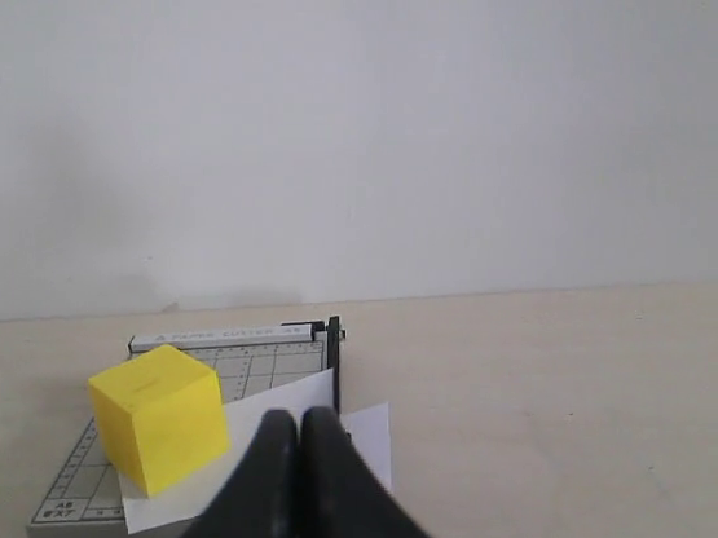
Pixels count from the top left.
The cube sits 378 millimetres from the camera.
From the image, the width of the cube is estimated at 85 millimetres.
